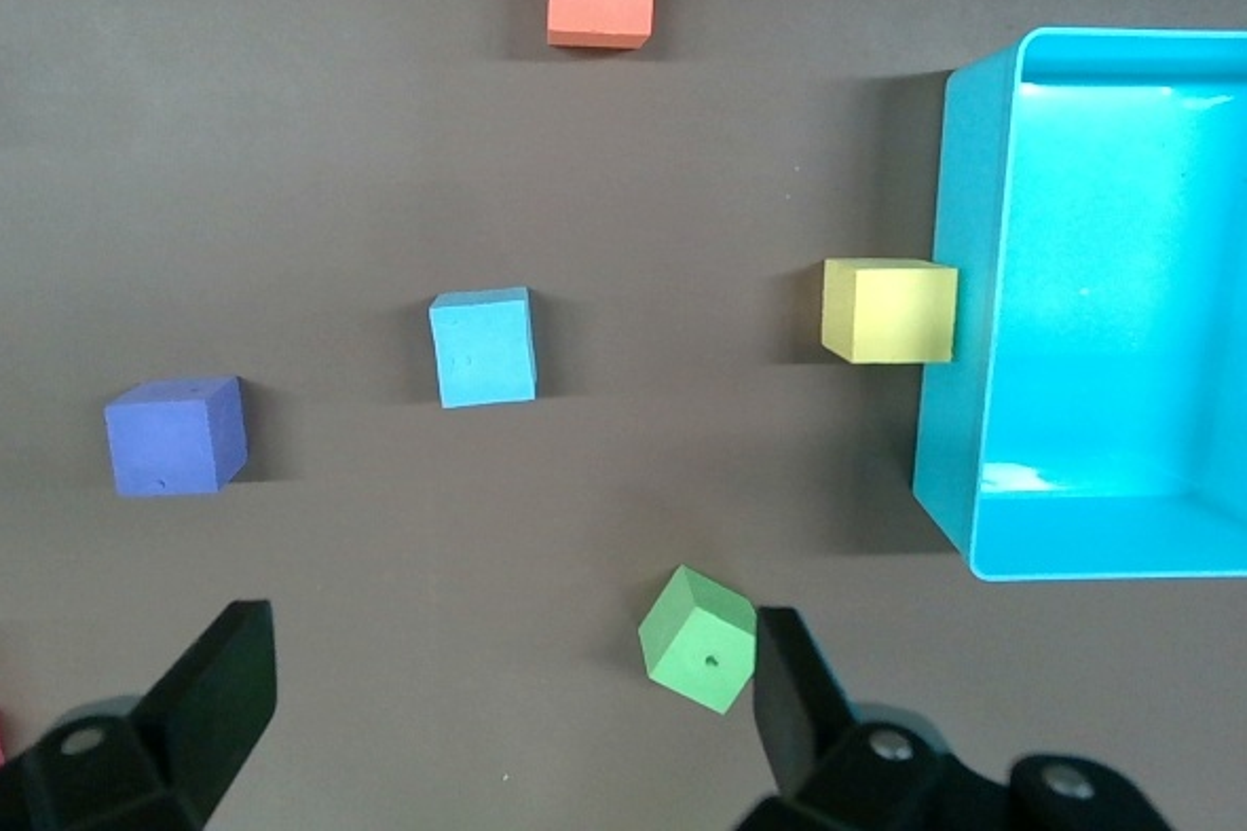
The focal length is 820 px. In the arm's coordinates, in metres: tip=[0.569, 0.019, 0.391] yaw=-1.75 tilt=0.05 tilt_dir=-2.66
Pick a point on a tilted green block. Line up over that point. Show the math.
Tilted green block: at (700, 639)
Where the gripper would land: (535, 324)
Gap right in the picture ≈ 0.104 m
Gap up in the picture ≈ -0.203 m
Picture right, in the arm's axes = (cos(yaw), sin(yaw)) = (cos(-1.75), sin(-1.75)) = (-0.178, -0.984)
Picture up, in the arm's axes = (-sin(yaw), cos(yaw)) = (0.984, -0.178)
Move = gap right × picture right + gap up × picture up = 0.104 × (-0.178, -0.984) + (-0.203) × (0.984, -0.178) = (-0.218, -0.066) m
Target = tip + move = (0.569, 0.019) + (-0.218, -0.066) = (0.351, -0.047) m
Length of the move = √((-0.218)² + (-0.066)²) = 0.228 m
Already lined up (within 0.02 m)? 0.228 ≥ 0.02, so no
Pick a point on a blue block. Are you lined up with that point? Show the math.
Blue block: at (485, 345)
Where the gripper would land: (535, 324)
Gap right in the picture ≈ -0.030 m
Gap up in the picture ≈ -0.003 m
Picture right, in the arm's axes = (cos(yaw), sin(yaw)) = (cos(-1.75), sin(-1.75)) = (-0.178, -0.984)
Picture up, in the arm's axes = (-sin(yaw), cos(yaw)) = (0.984, -0.178)
Move = gap right × picture right + gap up × picture up = -0.030 × (-0.178, -0.984) + (-0.003) × (0.984, -0.178) = (0.002, 0.030) m
Target = tip + move = (0.569, 0.019) + (0.002, 0.030) = (0.571, 0.049) m
Length of the move = √(0.002² + 0.030²) = 0.030 m
Lined up (within 0.02 m)? 0.030 ≥ 0.02, so no
